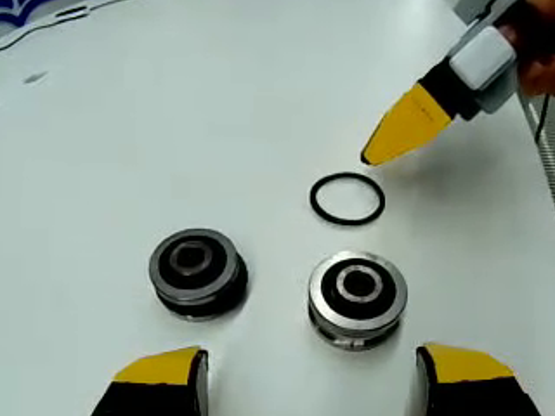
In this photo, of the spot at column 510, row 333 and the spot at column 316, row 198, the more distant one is the spot at column 316, row 198.
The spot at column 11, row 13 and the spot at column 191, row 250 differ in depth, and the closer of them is the spot at column 191, row 250.
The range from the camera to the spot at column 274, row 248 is 19 cm.
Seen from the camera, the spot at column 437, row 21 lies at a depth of 56 cm.
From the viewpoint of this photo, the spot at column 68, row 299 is 17 cm away.
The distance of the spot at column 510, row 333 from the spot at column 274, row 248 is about 13 cm.
